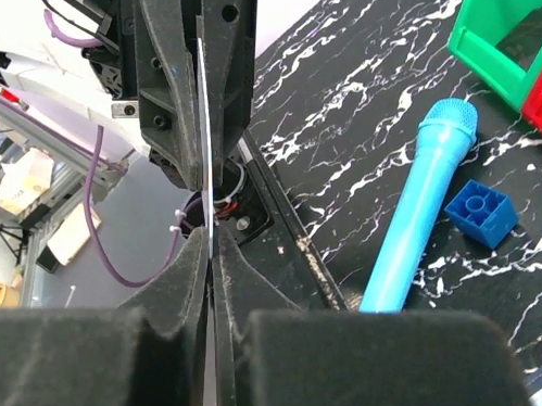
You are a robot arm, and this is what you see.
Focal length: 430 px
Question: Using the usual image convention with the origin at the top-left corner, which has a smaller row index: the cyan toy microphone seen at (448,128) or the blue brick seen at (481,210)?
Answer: The cyan toy microphone

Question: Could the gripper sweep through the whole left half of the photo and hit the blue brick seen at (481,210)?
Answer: No

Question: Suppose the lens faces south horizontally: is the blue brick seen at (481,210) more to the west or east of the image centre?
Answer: West

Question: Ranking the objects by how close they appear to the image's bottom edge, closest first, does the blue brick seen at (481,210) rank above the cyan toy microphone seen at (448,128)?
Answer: Yes

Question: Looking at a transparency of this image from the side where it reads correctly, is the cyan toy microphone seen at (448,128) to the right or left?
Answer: Right

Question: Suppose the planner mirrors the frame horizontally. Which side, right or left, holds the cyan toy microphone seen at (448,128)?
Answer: Left

